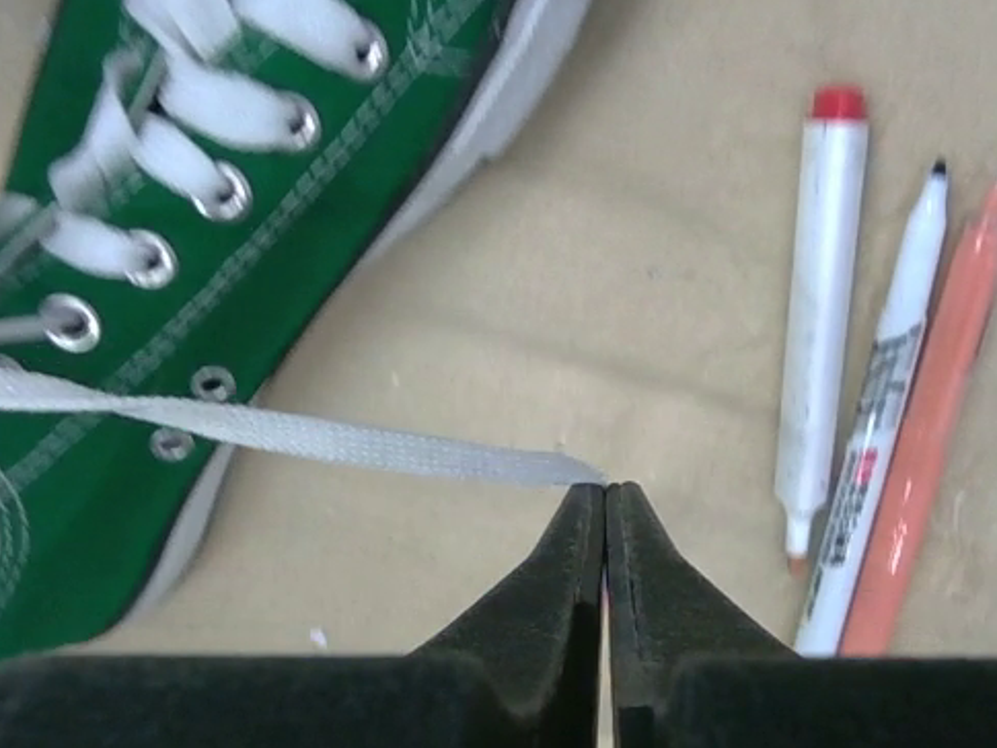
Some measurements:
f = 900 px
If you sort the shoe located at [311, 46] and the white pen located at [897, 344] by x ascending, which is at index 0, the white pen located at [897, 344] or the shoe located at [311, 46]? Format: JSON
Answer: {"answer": "the shoe"}
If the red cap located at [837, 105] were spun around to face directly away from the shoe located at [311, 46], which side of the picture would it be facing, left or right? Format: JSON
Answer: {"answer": "right"}
